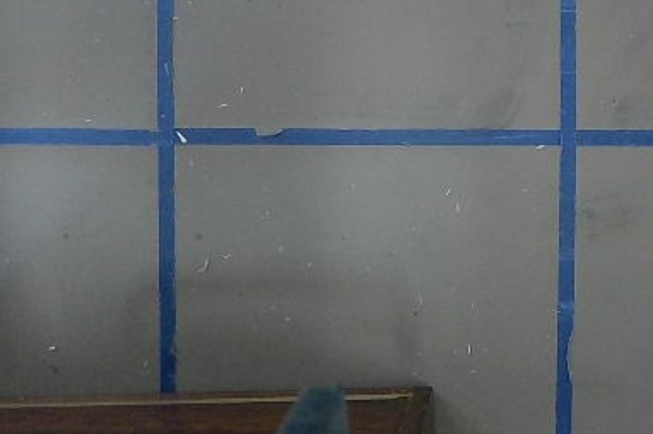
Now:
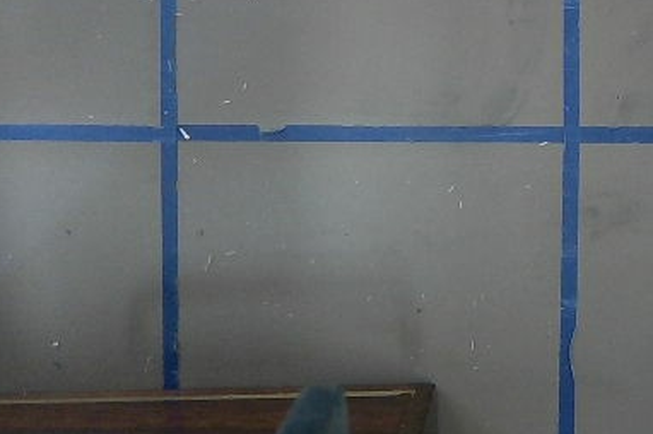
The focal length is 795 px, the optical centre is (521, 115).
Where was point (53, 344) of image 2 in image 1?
[51, 348]
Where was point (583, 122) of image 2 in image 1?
[580, 125]
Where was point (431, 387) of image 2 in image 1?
[428, 390]
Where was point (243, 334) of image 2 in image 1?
[240, 337]
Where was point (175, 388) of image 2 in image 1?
[172, 392]
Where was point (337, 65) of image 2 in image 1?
[334, 69]
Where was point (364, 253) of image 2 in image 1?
[362, 256]
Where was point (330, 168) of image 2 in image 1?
[328, 171]
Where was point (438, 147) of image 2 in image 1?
[435, 150]
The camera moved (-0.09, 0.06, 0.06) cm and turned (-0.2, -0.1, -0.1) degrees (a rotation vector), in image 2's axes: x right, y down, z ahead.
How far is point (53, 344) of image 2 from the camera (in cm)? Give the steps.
Same point in image 1: (51, 348)
Lens distortion: small
Corrected for the turn = (51, 348) rotated by (0.2, 0.1, 0.1) degrees = (53, 344)
Shift in x = 53 − 53 = 0 px, too small to triangulate
Estimated depth ≈ 48.8 cm
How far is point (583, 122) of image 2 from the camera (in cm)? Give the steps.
Same point in image 1: (580, 125)
Lens distortion: small
Corrected for the turn = (580, 125) rotated by (0.2, 0.1, 0.1) degrees = (581, 122)
Shift in x = 581 − 583 = -2 px, too small to triangulate
Estimated depth ≈ 48.2 cm
